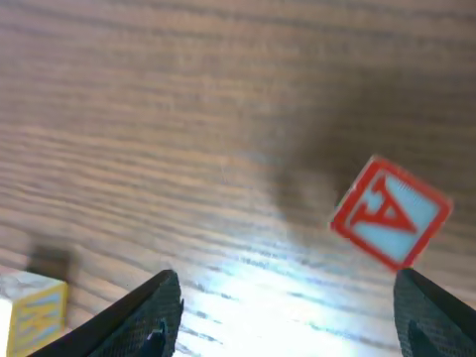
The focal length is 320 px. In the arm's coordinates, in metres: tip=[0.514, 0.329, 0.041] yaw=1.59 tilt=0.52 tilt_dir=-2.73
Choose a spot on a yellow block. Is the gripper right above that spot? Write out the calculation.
Yellow block: at (14, 312)
Spot straight below the gripper: (307, 260)
Gap right in the picture ≈ -0.130 m
Gap up in the picture ≈ -0.024 m
Picture right, in the arm's axes = (cos(yaw), sin(yaw)) = (cos(1.59), sin(1.59)) = (-0.019, 1.000)
Picture up, in the arm's axes = (-sin(yaw), cos(yaw)) = (-1.000, -0.019)
Move = gap right × picture right + gap up × picture up = -0.130 × (-0.019, 1.000) + (-0.024) × (-1.000, -0.019) = (0.026, -0.130) m
New position = tip + move = (0.514, 0.329) + (0.026, -0.130) = (0.540, 0.199) m
Length of the move = √(0.026² + (-0.130)²) = 0.133 m
Lined up (within 0.02 m)? 0.133 ≥ 0.02, so no
